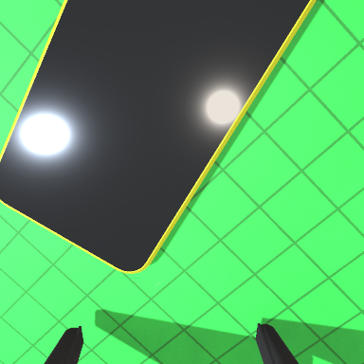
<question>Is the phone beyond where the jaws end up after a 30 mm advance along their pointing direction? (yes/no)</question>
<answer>no</answer>
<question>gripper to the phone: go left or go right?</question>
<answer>left</answer>
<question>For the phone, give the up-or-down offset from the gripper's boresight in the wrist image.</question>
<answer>91 mm up</answer>
